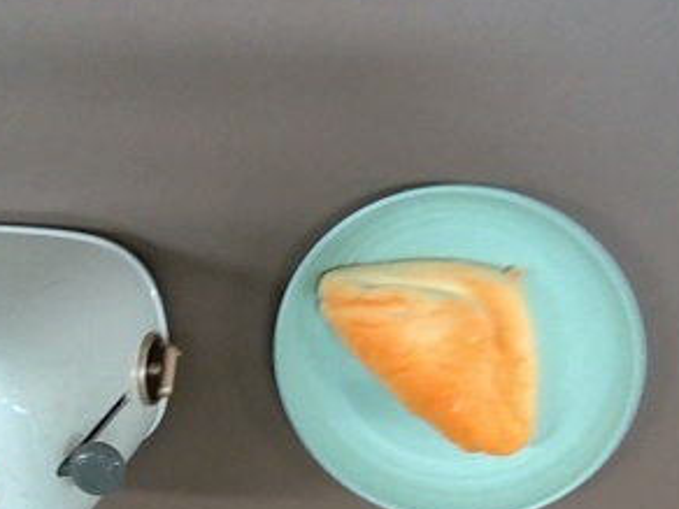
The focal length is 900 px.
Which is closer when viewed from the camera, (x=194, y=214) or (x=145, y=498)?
(x=194, y=214)

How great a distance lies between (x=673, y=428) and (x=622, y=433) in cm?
3.9

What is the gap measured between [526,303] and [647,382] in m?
0.086

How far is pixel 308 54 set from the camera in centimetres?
47.0

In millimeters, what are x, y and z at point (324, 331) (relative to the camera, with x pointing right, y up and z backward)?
(-8, -43, -511)

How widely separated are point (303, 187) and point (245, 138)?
4.1 cm

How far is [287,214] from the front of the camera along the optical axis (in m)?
0.498

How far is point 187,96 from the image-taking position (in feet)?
1.596

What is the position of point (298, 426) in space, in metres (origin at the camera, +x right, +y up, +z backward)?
(-0.022, -0.096, -0.508)

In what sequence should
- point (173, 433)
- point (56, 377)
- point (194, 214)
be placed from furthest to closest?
point (173, 433)
point (194, 214)
point (56, 377)

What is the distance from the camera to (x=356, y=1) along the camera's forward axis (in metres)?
0.458

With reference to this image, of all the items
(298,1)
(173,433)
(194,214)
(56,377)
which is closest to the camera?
(56,377)

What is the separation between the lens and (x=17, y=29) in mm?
490

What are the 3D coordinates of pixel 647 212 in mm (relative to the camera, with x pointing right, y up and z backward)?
(164, 22, -467)

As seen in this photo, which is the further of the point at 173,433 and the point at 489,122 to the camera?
the point at 173,433

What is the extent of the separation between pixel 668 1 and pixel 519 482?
275mm

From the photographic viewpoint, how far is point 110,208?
0.513 m

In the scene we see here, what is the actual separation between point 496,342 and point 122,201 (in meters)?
0.222

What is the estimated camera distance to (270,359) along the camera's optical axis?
1.729 ft

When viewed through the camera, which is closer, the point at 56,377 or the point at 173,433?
the point at 56,377

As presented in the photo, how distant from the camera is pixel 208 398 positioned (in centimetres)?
54.1

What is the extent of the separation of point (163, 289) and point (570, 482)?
0.255m

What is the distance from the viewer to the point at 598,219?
473 mm
